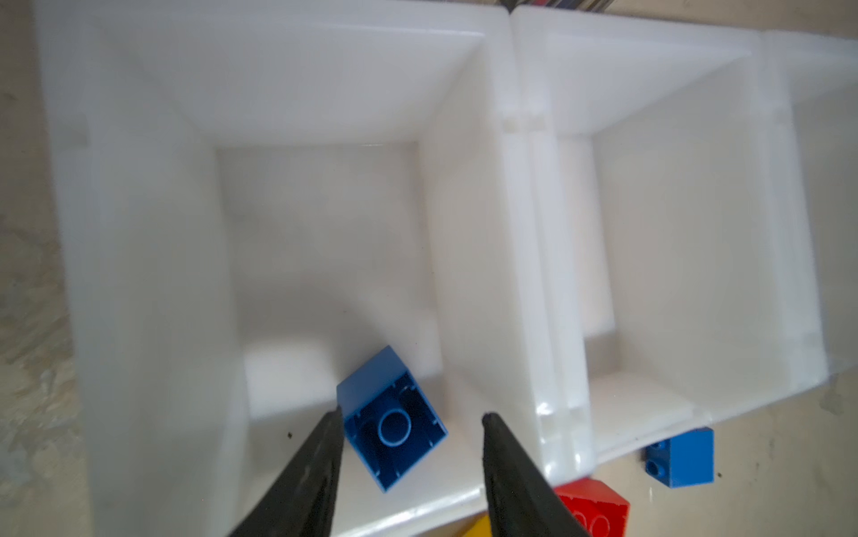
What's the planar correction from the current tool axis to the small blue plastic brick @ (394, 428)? 0.3 inches to the left, 0.9 inches down
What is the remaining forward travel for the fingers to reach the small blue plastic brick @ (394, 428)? Roughly 0.7 inches
